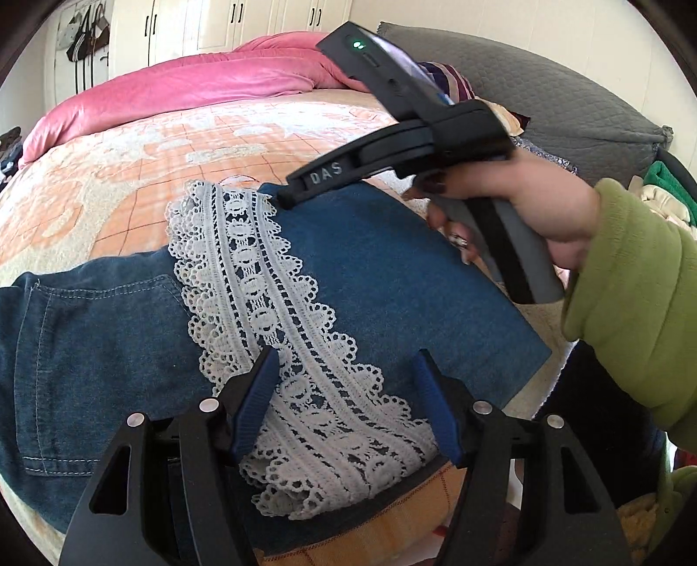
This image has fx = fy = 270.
### Point to the pink duvet. Write "NOT_FOUND" for anything that's not in the picture.
(195, 87)

